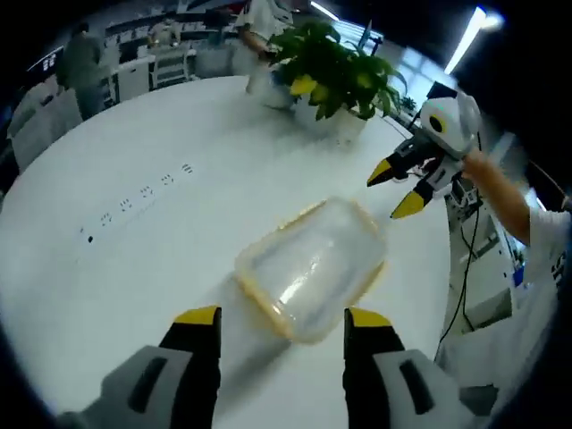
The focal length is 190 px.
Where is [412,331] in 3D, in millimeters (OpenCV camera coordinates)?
(227, 193, 231)

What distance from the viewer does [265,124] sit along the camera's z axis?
0.466m

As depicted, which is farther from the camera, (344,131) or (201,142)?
(344,131)

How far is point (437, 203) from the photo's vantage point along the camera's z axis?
53.6 cm

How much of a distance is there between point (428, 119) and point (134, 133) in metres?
0.599

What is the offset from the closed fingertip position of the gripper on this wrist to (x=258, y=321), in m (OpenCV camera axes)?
(-0.027, 0.067, 0.074)

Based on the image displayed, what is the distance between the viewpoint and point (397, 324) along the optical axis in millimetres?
234

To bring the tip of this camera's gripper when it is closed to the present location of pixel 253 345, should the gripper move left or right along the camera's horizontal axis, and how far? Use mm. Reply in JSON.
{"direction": "left", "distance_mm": 32}

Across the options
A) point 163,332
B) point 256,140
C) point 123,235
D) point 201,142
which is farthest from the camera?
point 256,140

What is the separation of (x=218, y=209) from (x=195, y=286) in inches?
4.73

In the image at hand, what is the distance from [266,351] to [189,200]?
238mm

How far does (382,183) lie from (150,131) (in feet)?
2.050

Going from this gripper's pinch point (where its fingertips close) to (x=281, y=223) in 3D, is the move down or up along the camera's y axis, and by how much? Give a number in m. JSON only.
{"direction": "up", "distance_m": 0.047}

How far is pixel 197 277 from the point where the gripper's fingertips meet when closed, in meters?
0.134

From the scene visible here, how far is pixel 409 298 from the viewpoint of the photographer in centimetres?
27.0

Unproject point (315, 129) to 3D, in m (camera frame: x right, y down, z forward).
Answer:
(0.092, -0.262, 0.484)

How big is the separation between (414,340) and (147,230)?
468 mm

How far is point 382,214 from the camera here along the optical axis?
14.83 inches

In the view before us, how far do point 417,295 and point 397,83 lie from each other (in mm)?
5762

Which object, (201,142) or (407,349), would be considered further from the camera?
(201,142)

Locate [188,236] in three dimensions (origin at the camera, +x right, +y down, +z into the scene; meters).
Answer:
(-0.130, 0.020, 0.233)

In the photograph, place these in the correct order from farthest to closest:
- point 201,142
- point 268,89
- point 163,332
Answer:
point 268,89 → point 201,142 → point 163,332

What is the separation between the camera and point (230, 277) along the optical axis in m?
0.221

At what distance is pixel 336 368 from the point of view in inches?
7.12

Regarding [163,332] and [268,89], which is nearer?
[163,332]

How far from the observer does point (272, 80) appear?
1.577ft

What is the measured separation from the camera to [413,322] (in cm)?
24.2
